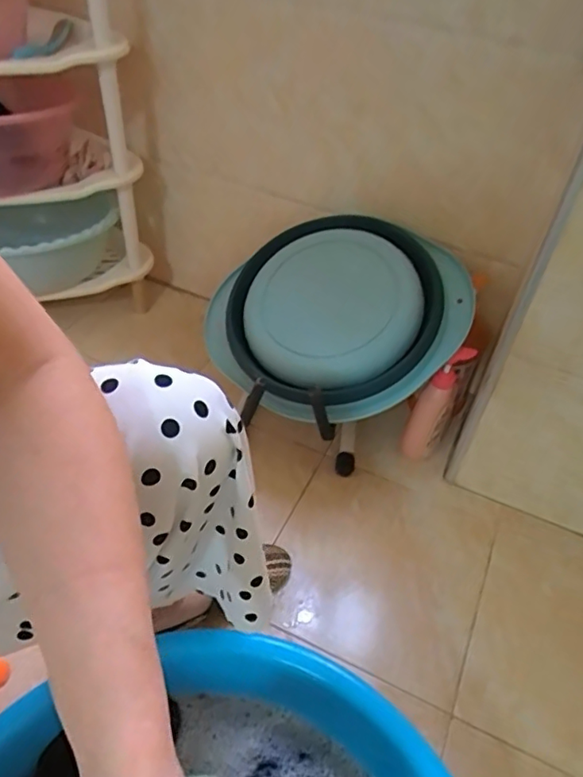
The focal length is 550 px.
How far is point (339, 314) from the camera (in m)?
0.84
